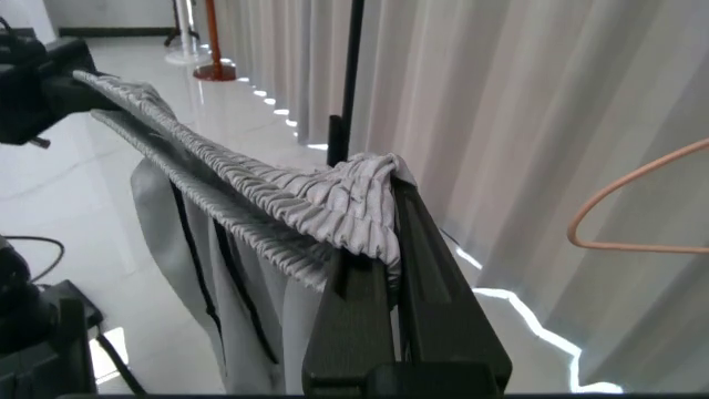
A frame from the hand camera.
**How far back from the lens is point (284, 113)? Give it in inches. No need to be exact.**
97

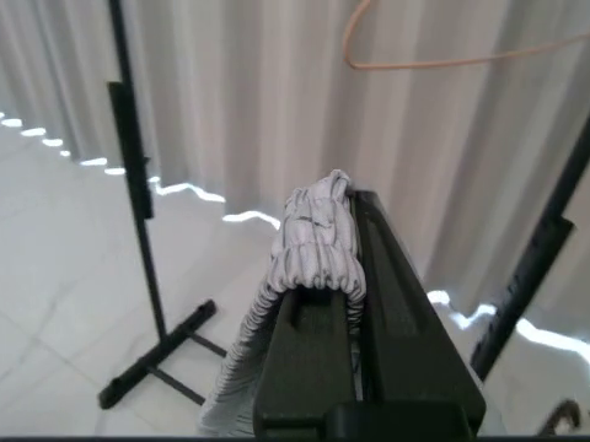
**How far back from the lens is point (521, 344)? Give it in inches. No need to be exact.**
47

